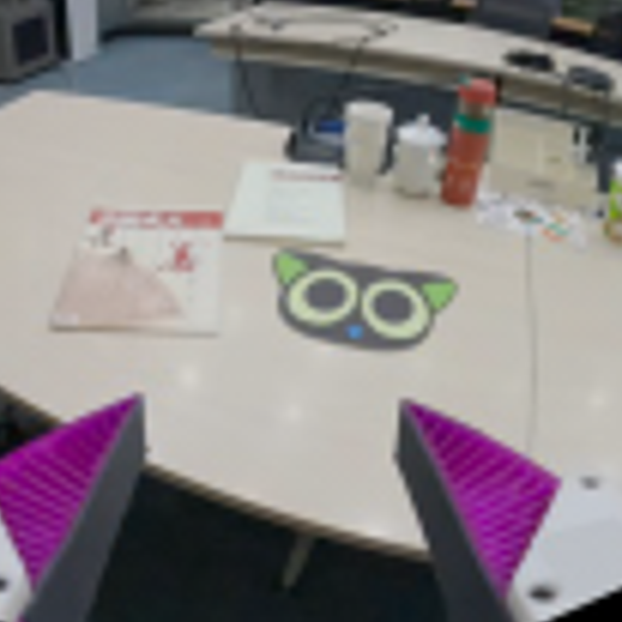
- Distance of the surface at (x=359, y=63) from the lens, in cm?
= 189.0
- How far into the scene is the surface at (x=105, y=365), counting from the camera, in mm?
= 572
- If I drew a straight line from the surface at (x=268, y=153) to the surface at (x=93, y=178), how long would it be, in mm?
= 349
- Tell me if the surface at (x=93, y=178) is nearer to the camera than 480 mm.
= No.
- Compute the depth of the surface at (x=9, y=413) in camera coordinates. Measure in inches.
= 51.1
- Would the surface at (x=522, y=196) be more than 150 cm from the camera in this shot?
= No.
